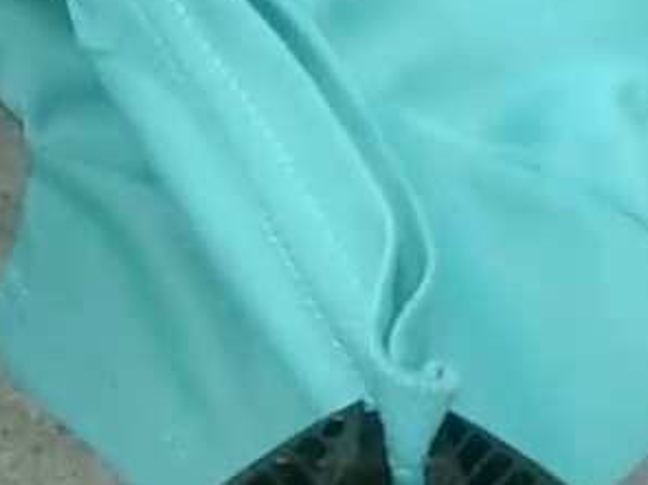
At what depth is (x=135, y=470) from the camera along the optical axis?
0.788 feet

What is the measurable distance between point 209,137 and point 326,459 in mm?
70

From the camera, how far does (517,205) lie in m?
0.211

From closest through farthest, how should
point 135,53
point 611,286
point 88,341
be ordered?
point 135,53, point 611,286, point 88,341

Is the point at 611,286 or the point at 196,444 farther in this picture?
the point at 196,444

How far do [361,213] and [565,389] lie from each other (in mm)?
71

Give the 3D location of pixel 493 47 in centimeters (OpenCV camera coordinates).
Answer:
(3.6, -4.2, 21.4)

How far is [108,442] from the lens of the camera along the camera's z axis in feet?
0.786

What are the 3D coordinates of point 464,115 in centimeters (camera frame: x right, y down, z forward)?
(3.0, -2.7, 21.4)

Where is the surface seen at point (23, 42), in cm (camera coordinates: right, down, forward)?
(-6.2, -4.1, 22.1)

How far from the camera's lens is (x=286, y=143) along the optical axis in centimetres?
16.9

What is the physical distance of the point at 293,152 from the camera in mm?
169

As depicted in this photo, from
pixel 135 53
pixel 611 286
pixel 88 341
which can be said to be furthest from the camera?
pixel 88 341

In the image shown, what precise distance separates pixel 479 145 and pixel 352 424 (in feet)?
0.337

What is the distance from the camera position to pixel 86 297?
234mm

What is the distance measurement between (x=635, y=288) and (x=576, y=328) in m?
0.015

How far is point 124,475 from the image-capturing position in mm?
241

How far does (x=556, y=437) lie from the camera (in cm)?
20.7

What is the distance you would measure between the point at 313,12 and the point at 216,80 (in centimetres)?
4.9

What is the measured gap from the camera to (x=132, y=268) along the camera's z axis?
23.2 centimetres

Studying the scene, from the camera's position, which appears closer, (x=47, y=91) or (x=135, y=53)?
(x=135, y=53)

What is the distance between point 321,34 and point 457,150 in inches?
1.45

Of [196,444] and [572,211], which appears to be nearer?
[572,211]
